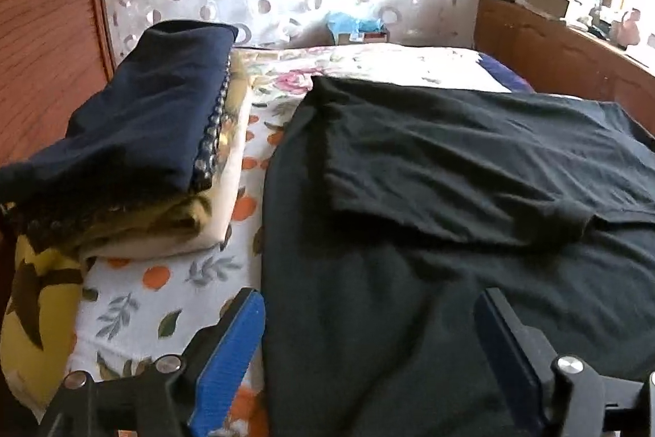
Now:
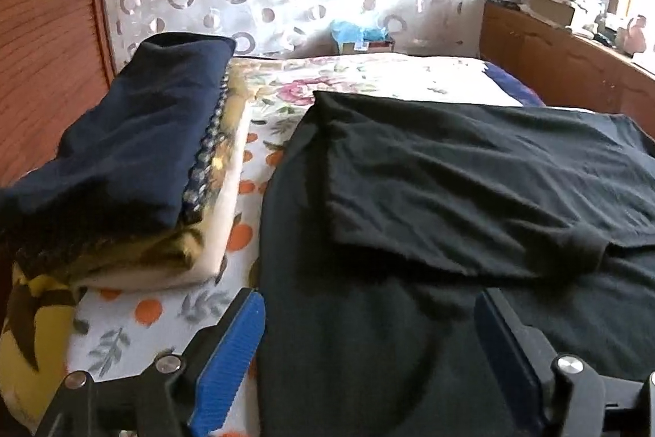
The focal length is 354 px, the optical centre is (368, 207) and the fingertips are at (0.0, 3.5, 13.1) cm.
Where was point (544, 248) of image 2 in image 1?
[531, 219]
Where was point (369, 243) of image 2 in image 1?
[365, 210]
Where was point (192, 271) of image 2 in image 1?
[200, 238]
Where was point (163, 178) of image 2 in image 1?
[175, 147]
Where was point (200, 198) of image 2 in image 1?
[209, 167]
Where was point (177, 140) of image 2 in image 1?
[187, 115]
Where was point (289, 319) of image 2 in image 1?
[290, 282]
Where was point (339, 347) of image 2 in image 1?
[337, 305]
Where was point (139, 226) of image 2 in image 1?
[151, 193]
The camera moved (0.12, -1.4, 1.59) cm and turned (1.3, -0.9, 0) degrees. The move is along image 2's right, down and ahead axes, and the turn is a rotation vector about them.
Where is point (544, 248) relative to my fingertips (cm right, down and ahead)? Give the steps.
Same point in image 1: (531, 219)
Lens distortion: too large to triangulate
Depth ≈ 22.5 cm
Right of the camera ≈ 12.3 cm
Down from the camera ≈ 2.9 cm
From the fingertips = (right, down, depth) - fingertips = (12.3, 2.9, 22.5) - (0.0, 3.5, 13.1) = (12.3, -0.6, 9.4) cm
Between the fingers? no
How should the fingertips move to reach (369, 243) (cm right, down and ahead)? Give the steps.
Same point in image 1: (365, 210)
Lens distortion: small
With the camera's turn undone = (365, 210) rotated by (-1.3, 0.9, 0) degrees = (371, 218)
Parallax in y = 218 - 243 = -25 px
Pixels from centre = 218 - 207 = 11 px
Depth = (focal length * move down - pixels from centre * move ahead) / parallax = (354 * (-1.4) - 11 * 1.59) / (-25) = (-495.6 - 17.49) / (-25) = -513.09 / (-25) = 20.5 cm
Right of the camera = (x - centre x) * depth / focal length = (369 - 368) * 20.5 / 354 = 0.1 cm
Down from the camera = (y - centre y) * depth / focal length = (243 - 207) * 20.5 / 354 = 2.1 cm
From the fingertips = (right, down, depth) - fingertips = (0.1, 2.1, 20.5) - (0.0, 3.5, 13.1) = (0.1, -1.4, 7.4) cm
Between the fingers? no
